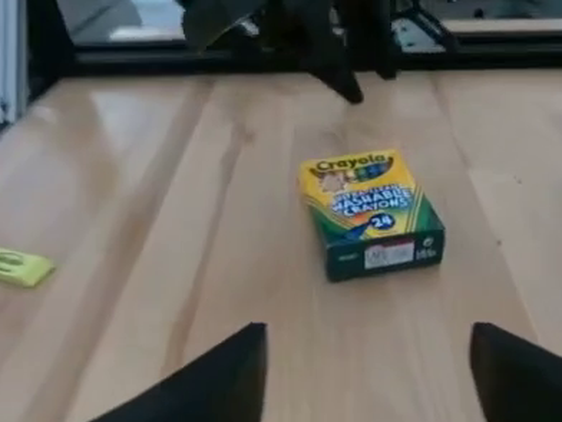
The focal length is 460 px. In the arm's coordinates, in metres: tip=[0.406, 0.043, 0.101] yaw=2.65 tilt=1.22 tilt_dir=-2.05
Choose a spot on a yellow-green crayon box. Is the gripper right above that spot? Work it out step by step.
Yellow-green crayon box: pixel (380, 227)
Going straight down, the gripper lands: below the image
Offset right in the image ≈ 0.019 m
Offset up in the image ≈ 0.149 m
Image right, in the arm's axes = (cos(yaw), sin(yaw)) = (cos(2.65), sin(2.65)) = (-0.882, 0.472)
Image up, in the arm's axes = (-sin(yaw), cos(yaw)) = (-0.472, -0.882)
Move = offset right × image right + offset up × image up = 0.019 × (-0.882, 0.472) + 0.149 × (-0.472, -0.882) = (-0.087, -0.122) m
New position = tip + move = (0.406, 0.043) + (-0.087, -0.122) = (0.319, -0.079) m
Length of the move = √((-0.087)² + (-0.122)²) = 0.150 m
Lined up (within 0.02 m)? 0.150 ≥ 0.02, so no
